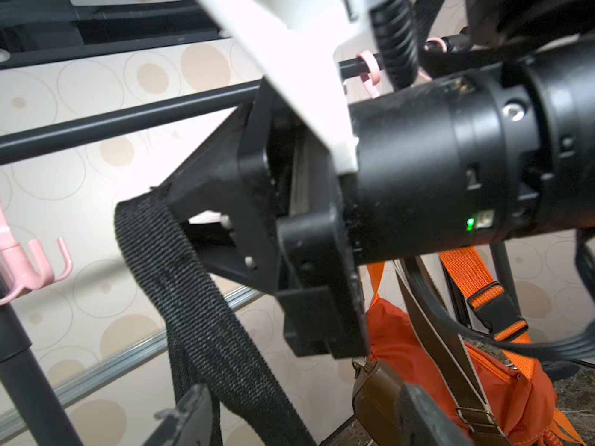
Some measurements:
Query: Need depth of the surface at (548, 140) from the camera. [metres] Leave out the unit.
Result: 0.076
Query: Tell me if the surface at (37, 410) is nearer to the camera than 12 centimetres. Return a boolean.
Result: false
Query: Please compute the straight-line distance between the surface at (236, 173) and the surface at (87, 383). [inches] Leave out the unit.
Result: 24.7
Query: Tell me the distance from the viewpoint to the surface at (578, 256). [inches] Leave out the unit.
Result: 4.2
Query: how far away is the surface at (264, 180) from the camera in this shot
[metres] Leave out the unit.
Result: 0.087
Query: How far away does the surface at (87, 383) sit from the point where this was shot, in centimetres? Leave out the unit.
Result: 51.6
